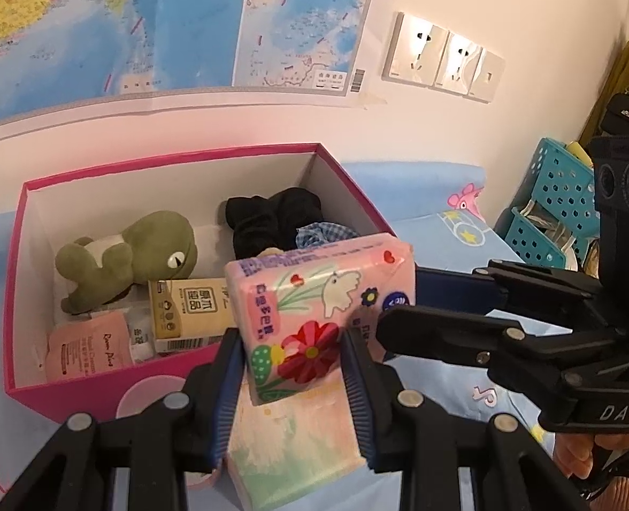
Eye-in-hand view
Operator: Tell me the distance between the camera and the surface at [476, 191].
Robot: I'd say 22.5 inches.
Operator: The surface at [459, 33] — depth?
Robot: 13.2 inches, roughly.
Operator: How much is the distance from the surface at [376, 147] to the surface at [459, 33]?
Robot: approx 8.1 inches
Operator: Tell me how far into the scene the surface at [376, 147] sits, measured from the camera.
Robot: Approximately 16.6 inches.
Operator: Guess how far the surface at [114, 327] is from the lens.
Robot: Looks like 8.1 inches.
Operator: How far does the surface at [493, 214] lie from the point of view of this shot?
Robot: It's roughly 30.4 inches from the lens.
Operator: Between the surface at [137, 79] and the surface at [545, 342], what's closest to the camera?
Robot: Going with the surface at [545, 342].
